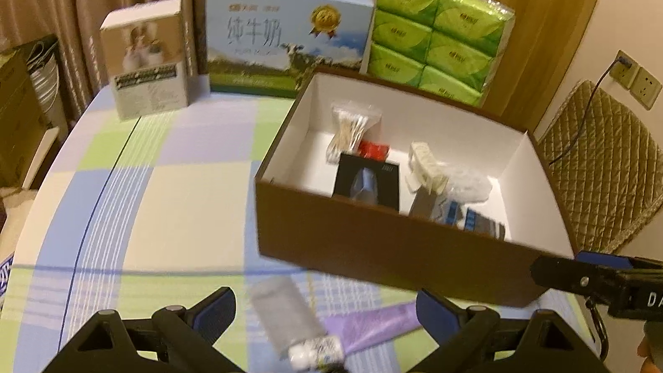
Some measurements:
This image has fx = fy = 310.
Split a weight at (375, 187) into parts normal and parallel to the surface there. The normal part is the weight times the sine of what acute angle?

~86°

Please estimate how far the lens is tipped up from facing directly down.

~45°

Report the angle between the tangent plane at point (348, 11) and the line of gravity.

~2°

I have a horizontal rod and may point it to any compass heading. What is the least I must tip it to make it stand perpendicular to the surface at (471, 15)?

~4°

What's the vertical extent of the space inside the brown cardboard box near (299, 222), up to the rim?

~11 centimeters

